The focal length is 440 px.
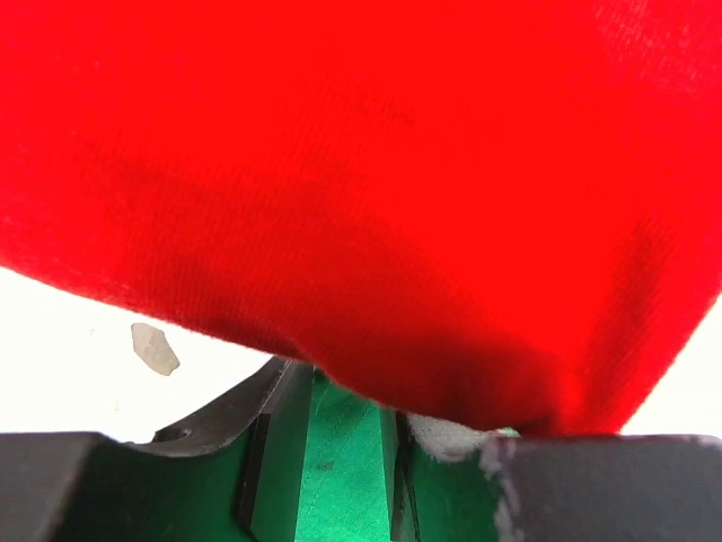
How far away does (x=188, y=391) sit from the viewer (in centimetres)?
15.3

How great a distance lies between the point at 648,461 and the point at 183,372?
0.148m

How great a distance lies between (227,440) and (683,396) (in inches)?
6.66

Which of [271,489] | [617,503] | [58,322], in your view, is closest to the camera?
[617,503]

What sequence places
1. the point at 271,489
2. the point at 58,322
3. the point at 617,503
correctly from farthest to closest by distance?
the point at 58,322, the point at 271,489, the point at 617,503

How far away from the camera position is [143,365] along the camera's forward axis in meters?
0.151

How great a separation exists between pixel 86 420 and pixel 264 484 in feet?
0.367

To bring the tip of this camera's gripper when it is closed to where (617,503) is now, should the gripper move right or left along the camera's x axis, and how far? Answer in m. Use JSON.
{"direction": "right", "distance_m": 0.026}

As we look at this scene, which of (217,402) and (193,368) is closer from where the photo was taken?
(217,402)

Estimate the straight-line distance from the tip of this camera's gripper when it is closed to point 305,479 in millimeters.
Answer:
54

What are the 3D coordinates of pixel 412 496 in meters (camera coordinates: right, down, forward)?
(0.006, 0.031, 0.060)

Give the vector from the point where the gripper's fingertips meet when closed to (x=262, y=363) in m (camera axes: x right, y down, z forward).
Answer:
(-0.029, 0.006, 0.004)

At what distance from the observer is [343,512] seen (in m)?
0.162

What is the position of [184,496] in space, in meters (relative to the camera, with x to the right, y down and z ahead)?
(-0.021, 0.025, 0.049)

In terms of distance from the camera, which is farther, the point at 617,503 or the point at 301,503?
the point at 301,503

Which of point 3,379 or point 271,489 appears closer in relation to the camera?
point 271,489

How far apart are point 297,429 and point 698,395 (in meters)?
0.150

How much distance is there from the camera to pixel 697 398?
0.162 metres

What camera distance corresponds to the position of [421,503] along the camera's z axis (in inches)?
2.18

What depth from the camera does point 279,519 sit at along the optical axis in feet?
0.298

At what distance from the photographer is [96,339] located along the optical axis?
0.148 m

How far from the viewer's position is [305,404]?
131 millimetres

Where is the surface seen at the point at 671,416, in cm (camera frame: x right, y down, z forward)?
(11.4, 5.3, 16.3)

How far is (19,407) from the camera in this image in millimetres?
151
